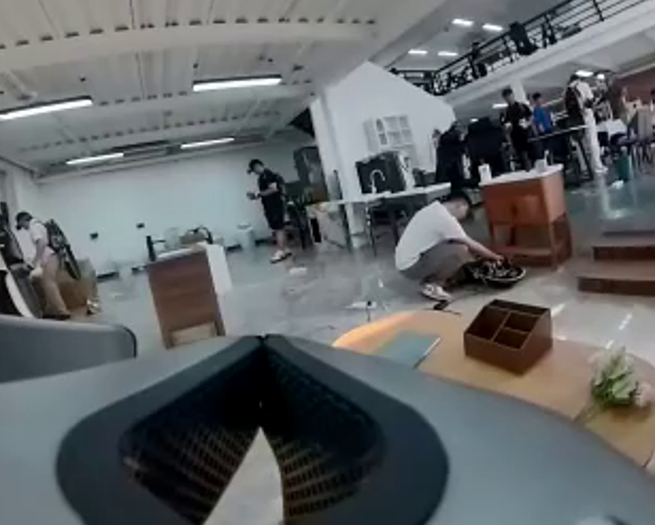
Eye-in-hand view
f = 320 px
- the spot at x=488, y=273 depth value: 2.456 m
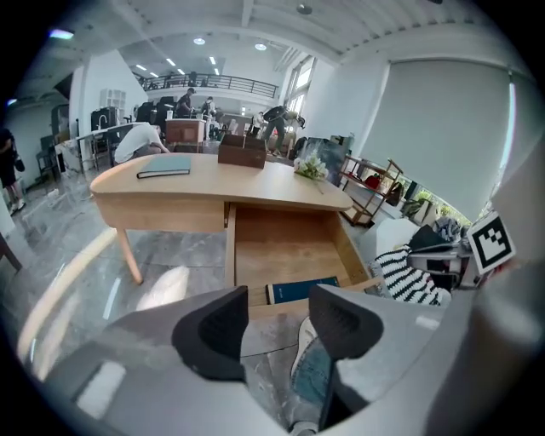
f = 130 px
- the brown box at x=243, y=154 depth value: 0.461 m
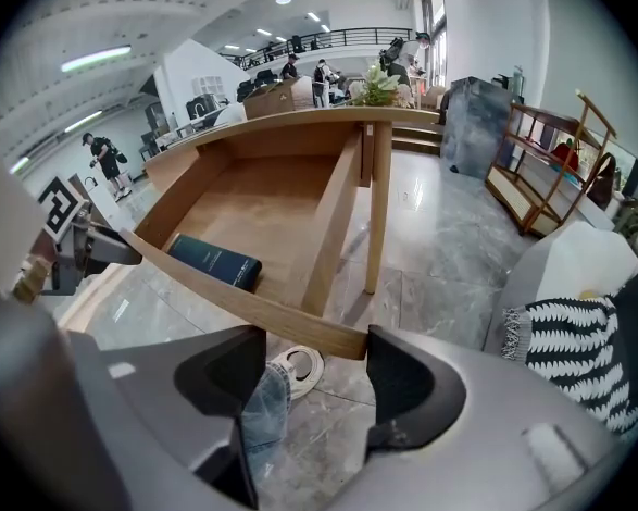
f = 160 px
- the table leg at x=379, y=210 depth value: 0.309 m
